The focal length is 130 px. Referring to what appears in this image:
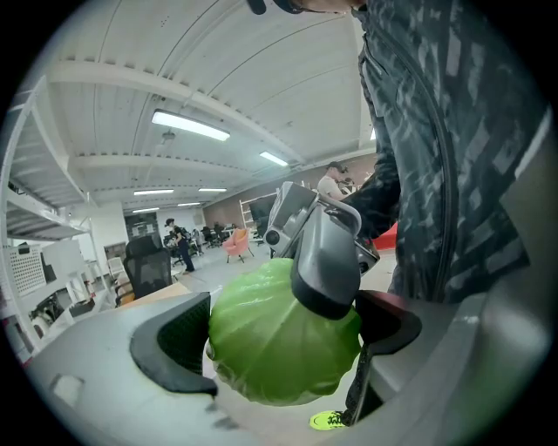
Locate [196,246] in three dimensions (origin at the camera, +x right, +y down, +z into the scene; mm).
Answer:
(-3346, 915, 4655)

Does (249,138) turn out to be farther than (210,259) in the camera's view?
No

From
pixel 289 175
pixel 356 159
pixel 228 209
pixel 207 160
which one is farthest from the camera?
pixel 228 209

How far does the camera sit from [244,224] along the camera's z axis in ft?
17.322

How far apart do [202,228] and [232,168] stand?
125.18 inches

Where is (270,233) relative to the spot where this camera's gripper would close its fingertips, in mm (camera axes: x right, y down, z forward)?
(-20, -41, 47)

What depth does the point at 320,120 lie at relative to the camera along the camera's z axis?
90.87 inches

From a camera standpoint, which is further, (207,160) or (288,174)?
(288,174)

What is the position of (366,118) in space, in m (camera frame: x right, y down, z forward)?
(1.798, -2.219, 2.037)

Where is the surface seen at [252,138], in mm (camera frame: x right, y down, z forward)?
(-645, -1934, 2614)

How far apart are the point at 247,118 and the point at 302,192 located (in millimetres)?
2620

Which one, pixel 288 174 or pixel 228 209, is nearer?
pixel 288 174

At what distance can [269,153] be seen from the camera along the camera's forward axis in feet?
9.295

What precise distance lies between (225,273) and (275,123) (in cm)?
342.4

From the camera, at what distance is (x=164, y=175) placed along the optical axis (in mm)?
3030

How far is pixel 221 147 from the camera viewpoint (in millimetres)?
2716

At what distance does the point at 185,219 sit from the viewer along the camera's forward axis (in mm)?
5102

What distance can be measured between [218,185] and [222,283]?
4.165 m

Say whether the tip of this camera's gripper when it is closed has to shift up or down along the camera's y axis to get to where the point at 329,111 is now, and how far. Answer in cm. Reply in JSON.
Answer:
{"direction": "up", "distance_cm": 225.5}

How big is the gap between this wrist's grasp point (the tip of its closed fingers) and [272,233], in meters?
0.065

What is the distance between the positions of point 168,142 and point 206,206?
13.932ft

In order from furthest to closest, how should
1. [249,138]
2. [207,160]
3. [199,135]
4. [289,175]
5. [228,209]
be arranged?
[228,209]
[289,175]
[207,160]
[249,138]
[199,135]

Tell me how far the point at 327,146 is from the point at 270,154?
1912mm

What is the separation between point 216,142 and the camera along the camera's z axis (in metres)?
2.461

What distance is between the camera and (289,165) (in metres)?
4.410

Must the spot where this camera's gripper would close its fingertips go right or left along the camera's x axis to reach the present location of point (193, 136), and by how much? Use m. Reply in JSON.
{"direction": "left", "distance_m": 1.725}

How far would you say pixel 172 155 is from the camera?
2339 millimetres
